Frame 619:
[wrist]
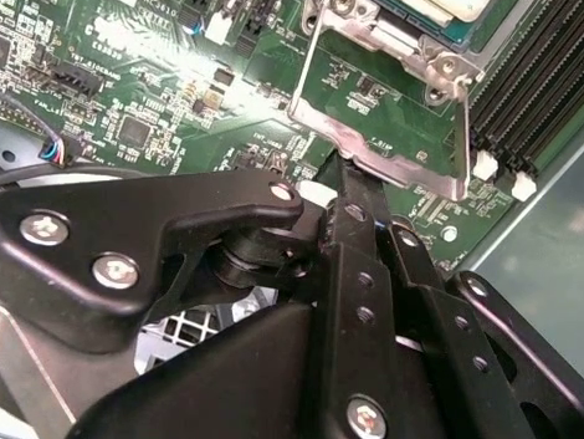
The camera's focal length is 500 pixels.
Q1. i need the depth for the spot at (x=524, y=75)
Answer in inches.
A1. 7.3

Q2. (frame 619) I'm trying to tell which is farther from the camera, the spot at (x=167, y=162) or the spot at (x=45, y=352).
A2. spot at (x=167, y=162)

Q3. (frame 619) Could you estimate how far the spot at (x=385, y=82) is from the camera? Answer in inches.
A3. 7.5

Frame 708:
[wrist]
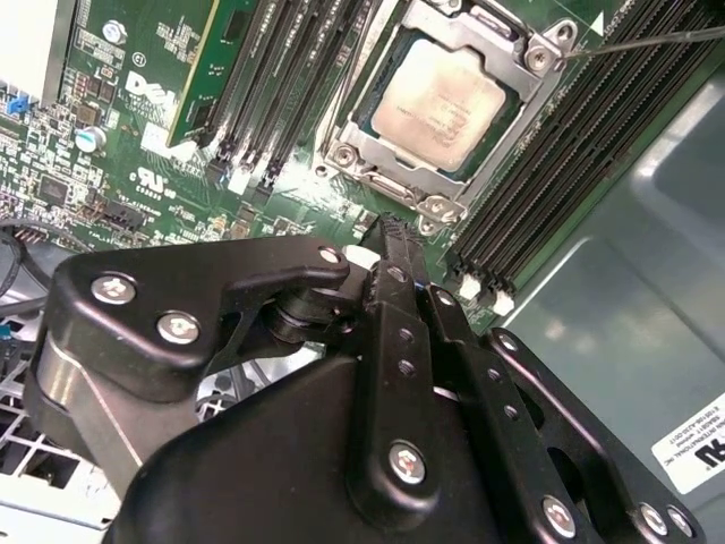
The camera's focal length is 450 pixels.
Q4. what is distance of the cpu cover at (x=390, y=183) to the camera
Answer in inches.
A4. 7.7

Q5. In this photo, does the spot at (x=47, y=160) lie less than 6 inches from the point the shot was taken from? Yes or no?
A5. no

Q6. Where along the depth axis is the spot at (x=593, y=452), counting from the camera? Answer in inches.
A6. 3.7

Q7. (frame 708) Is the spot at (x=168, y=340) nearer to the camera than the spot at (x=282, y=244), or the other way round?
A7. spot at (x=168, y=340)

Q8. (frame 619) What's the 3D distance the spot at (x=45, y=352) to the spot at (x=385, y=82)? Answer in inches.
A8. 6.3

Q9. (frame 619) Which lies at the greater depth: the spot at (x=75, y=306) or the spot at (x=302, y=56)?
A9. spot at (x=302, y=56)

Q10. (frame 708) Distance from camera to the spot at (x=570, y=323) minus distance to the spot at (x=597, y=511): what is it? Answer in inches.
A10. 4.4

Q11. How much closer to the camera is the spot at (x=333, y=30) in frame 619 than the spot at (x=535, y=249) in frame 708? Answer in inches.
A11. 1.4

